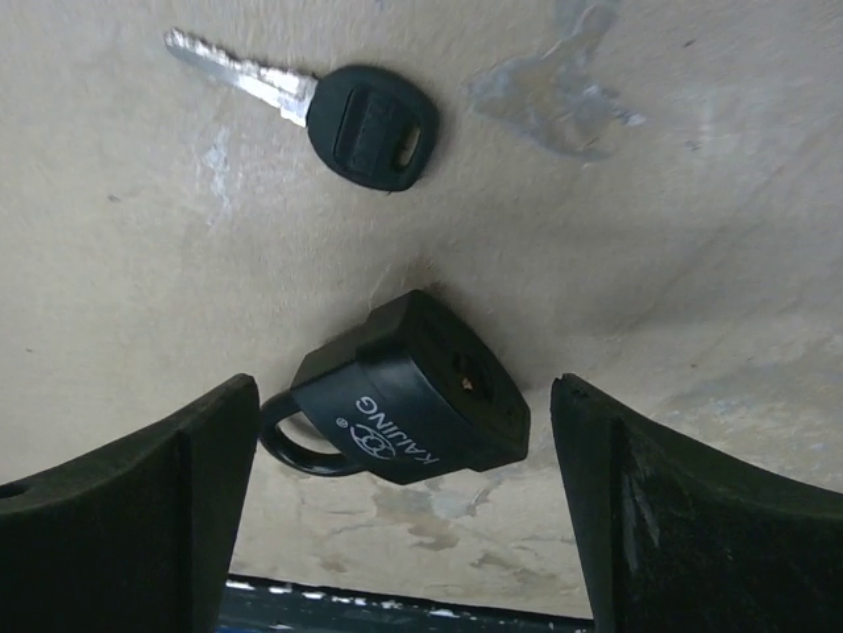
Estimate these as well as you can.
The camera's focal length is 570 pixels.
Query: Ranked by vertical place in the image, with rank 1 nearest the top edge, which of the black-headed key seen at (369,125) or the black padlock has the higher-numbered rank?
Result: the black padlock
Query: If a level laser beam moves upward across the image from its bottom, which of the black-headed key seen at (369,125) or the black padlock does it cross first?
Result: the black padlock
